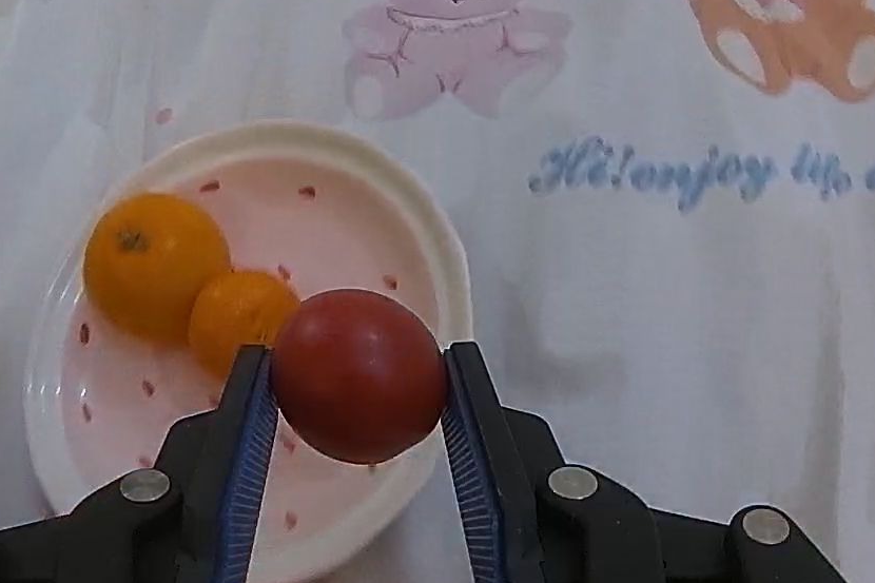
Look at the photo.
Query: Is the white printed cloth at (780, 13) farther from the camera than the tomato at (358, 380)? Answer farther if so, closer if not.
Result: farther
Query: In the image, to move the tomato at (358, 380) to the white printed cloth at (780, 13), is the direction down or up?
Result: up
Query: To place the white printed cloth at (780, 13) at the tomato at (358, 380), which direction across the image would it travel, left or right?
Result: left
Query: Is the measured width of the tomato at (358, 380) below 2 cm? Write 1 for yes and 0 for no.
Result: 0
